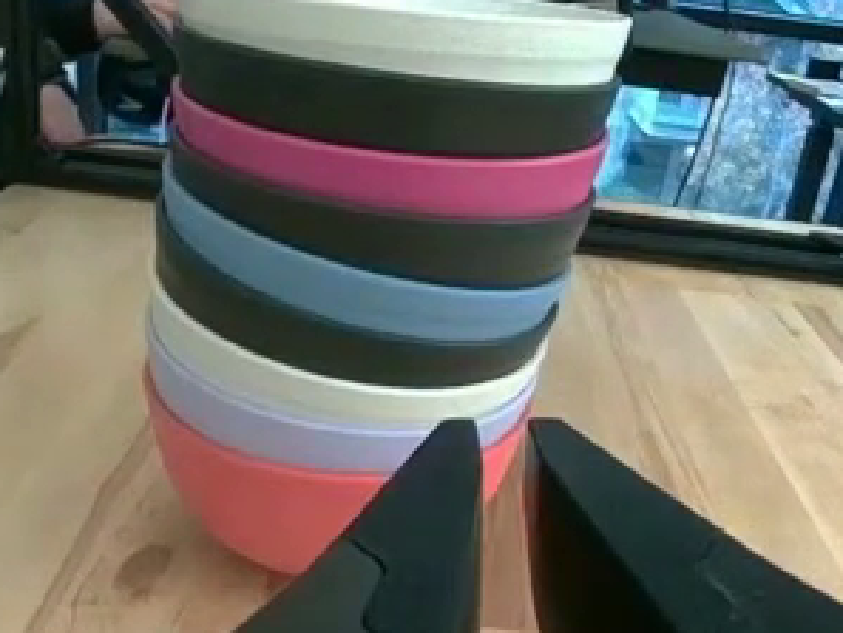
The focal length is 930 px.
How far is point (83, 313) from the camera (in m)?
0.55
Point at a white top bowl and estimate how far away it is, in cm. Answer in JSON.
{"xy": [410, 29], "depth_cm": 24.3}
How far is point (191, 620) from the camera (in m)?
0.33
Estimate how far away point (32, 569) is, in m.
0.34
